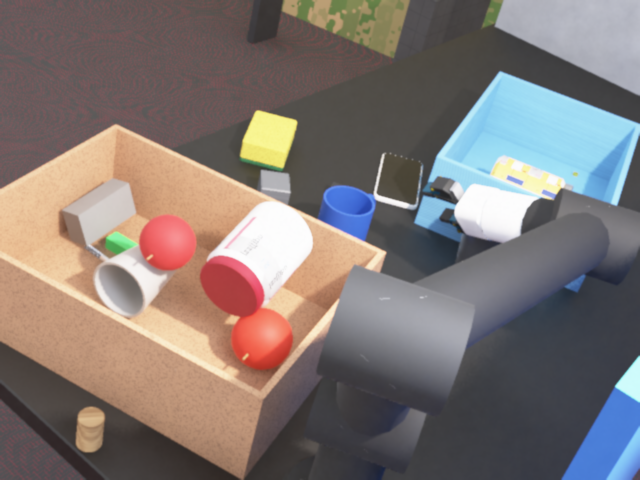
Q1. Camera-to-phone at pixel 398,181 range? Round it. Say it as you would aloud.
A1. one hundred forty-three centimetres

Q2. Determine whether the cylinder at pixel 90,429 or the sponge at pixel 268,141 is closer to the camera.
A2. the cylinder

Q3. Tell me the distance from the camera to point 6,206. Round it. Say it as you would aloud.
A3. one hundred two centimetres

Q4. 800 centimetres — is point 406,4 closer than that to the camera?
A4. yes

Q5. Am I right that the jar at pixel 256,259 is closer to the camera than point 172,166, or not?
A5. yes

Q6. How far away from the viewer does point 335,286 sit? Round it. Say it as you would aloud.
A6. one hundred twelve centimetres

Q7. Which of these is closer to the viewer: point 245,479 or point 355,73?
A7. point 245,479

